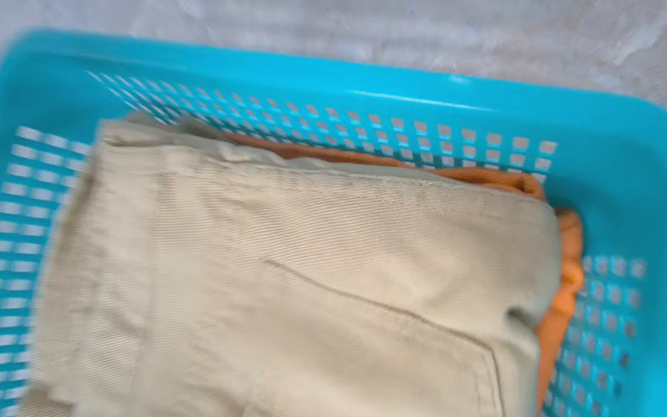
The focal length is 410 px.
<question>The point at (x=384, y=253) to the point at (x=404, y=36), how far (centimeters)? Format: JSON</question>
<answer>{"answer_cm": 16.3}</answer>
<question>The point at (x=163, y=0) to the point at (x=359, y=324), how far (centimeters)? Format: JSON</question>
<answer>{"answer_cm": 32.2}</answer>
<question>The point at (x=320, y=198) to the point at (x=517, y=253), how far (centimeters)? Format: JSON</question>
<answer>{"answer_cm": 9.6}</answer>
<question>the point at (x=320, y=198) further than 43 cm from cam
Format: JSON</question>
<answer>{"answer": false}</answer>
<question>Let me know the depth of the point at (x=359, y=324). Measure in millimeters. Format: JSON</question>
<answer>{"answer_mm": 196}</answer>
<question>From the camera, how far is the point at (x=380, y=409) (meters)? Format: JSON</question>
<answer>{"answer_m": 0.189}</answer>
